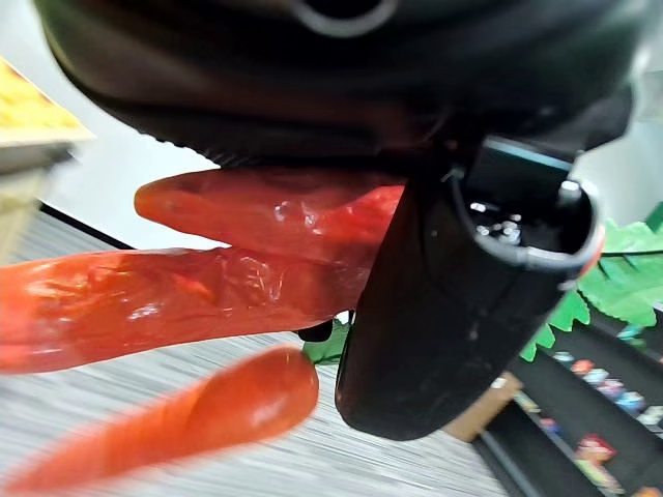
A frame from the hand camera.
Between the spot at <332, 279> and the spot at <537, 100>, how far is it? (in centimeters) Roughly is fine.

6 cm

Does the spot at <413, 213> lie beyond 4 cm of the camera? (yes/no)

Yes

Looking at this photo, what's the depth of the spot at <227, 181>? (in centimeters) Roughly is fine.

8 cm

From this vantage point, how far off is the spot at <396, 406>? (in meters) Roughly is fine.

0.08 m

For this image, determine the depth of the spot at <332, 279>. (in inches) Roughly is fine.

3 in

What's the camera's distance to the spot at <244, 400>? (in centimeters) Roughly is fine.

10 cm

